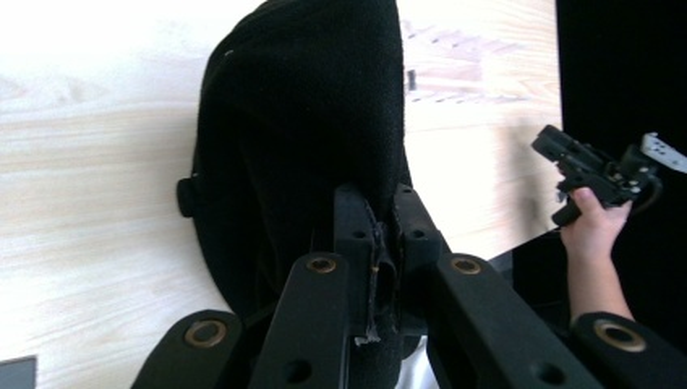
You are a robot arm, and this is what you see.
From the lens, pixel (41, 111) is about 21.6 cm away.
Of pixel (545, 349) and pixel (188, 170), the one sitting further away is pixel (188, 170).
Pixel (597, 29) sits 114.2 cm from the camera.
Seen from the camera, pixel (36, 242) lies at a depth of 21.6 cm.
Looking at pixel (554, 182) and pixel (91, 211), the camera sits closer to pixel (91, 211).
